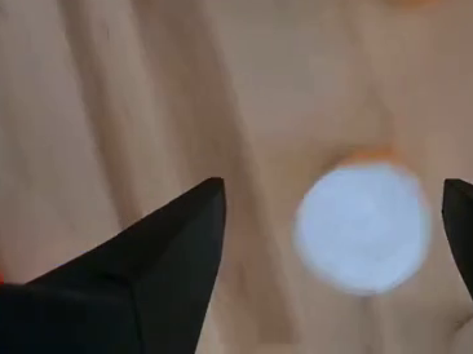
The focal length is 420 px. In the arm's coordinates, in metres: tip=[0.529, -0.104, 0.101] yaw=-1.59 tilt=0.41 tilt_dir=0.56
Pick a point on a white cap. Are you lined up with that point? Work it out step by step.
White cap: at (363, 218)
Spot straight below the gripper: (352, 176)
Gap right in the picture ≈ 0.003 m
Gap up in the picture ≈ -0.014 m
Picture right, in the arm's axes = (cos(yaw), sin(yaw)) = (cos(-1.59), sin(-1.59)) = (-0.019, -1.000)
Picture up, in the arm's axes = (-sin(yaw), cos(yaw)) = (1.000, -0.019)
Move = gap right · picture right + gap up · picture up = 0.003 · (-0.019, -1.000) + (-0.014) · (1.000, -0.019) = (-0.014, -0.003) m
Target = tip + move = (0.529, -0.104) + (-0.014, -0.003) = (0.515, -0.107) m
Length of the move = √((-0.014)² + (-0.003)²) = 0.014 m
Lined up (within 0.02 m)? 0.014 < 0.02, so yes
